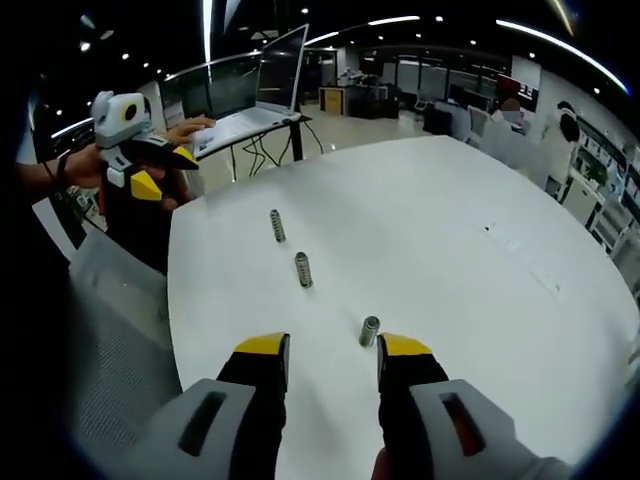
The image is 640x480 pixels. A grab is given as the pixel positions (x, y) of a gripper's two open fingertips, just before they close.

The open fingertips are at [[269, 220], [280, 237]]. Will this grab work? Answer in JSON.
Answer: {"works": true}

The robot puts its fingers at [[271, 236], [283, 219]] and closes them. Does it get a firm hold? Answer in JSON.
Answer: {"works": true}

